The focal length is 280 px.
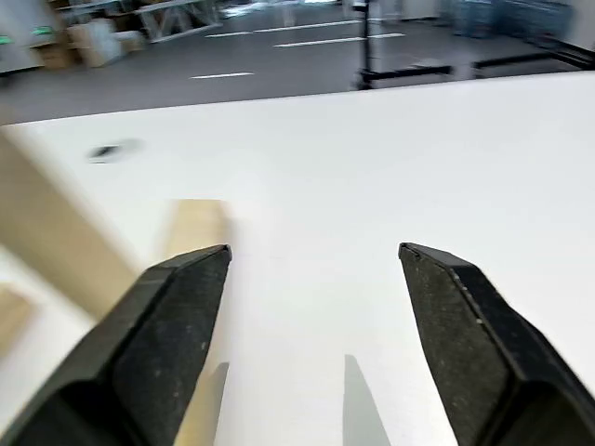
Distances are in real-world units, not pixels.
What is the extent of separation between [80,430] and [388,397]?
0.376ft

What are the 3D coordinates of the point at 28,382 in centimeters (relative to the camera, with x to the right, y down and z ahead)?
(-14.5, 7.6, 14.6)

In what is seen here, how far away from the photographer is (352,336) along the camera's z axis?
0.146 meters

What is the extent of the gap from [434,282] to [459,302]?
12 millimetres

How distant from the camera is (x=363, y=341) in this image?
14.4 centimetres

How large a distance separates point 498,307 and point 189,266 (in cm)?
7.3

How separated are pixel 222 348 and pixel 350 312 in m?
0.071

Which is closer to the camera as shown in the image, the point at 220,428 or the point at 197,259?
the point at 197,259

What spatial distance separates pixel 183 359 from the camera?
0.070 metres

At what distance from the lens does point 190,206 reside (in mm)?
211

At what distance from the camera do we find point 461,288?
0.064m

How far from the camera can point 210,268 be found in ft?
0.289

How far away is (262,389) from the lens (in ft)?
0.436

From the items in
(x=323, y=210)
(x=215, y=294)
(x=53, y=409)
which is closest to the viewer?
(x=53, y=409)

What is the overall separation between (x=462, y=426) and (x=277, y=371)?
0.092 meters

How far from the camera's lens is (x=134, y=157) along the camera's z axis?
315 millimetres

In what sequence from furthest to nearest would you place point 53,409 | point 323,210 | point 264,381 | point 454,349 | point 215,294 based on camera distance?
point 323,210 → point 264,381 → point 215,294 → point 454,349 → point 53,409

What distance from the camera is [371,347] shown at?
5.56 inches

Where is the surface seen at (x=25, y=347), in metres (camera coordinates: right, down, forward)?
(-0.161, 0.064, 0.161)

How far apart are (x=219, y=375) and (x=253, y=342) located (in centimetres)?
2.2

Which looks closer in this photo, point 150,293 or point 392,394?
point 150,293

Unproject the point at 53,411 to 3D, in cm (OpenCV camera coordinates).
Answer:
(-4.0, 2.7, 4.4)

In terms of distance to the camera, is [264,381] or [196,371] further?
[264,381]
